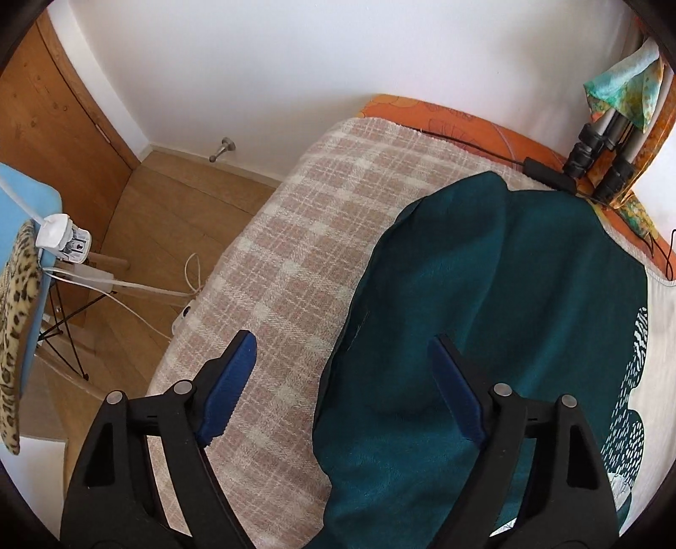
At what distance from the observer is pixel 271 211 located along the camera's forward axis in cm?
21.6

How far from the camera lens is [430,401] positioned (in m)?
0.123

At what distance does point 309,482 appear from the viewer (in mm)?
125

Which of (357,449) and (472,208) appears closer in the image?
(357,449)

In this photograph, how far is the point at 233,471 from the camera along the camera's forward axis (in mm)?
132

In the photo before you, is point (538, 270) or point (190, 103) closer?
point (538, 270)

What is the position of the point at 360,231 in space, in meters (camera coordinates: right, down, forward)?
(0.016, -0.028, 0.196)

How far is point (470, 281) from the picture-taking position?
145mm

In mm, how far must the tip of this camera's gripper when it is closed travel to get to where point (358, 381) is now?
28

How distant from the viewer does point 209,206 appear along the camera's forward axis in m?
0.725

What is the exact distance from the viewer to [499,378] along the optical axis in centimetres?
12.4

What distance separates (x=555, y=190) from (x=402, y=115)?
19.2 centimetres

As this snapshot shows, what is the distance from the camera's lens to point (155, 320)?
2.093 feet

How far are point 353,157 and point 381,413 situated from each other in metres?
0.209

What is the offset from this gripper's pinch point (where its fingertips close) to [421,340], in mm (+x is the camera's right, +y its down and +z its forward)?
(44, 3, 8)

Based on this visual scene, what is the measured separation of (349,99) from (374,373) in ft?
1.246

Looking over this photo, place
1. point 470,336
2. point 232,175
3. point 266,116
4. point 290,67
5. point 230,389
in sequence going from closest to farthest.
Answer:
point 230,389 < point 470,336 < point 290,67 < point 266,116 < point 232,175

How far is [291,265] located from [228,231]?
57.3 centimetres

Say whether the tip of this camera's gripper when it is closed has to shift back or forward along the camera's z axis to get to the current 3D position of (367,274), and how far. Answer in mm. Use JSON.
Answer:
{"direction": "forward", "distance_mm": 37}

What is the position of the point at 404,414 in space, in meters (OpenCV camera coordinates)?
(0.034, 0.078, 0.121)

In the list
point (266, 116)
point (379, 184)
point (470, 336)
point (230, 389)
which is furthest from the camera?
point (266, 116)

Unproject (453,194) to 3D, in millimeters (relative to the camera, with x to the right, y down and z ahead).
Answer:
(79, -52, 164)

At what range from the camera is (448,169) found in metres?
0.210

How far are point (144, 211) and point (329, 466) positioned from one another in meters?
1.055

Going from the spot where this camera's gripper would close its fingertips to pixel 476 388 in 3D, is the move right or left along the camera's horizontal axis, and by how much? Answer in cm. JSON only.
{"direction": "right", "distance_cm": 4.3}

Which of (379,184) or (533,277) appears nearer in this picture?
(533,277)

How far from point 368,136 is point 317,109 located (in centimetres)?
21.6
